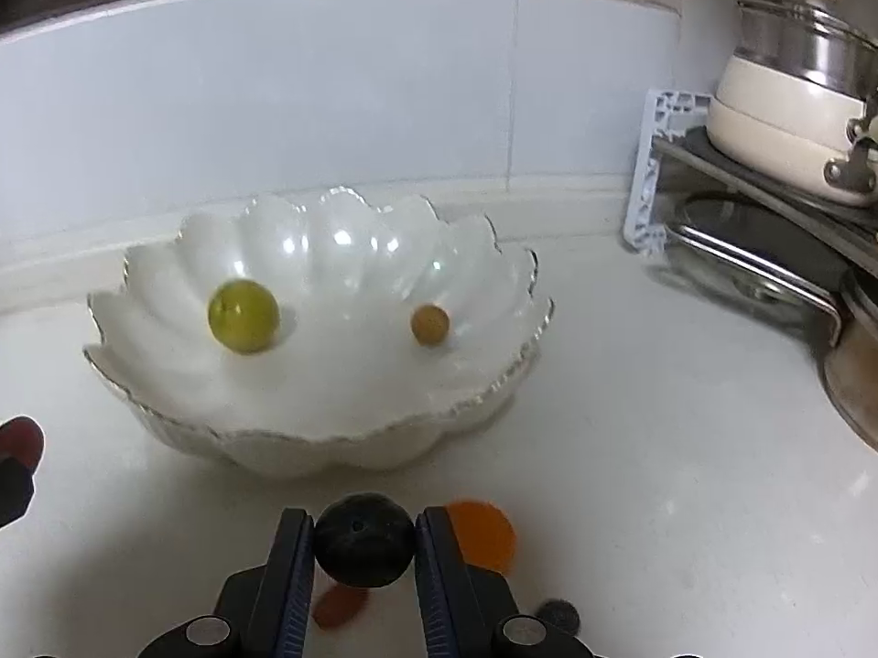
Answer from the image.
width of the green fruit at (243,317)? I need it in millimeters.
49 millimeters
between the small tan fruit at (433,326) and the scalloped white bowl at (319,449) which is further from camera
the small tan fruit
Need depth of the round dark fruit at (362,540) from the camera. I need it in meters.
0.115 meters
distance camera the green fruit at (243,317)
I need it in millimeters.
358 millimeters
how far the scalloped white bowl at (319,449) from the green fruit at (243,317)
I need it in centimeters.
14.6 centimeters
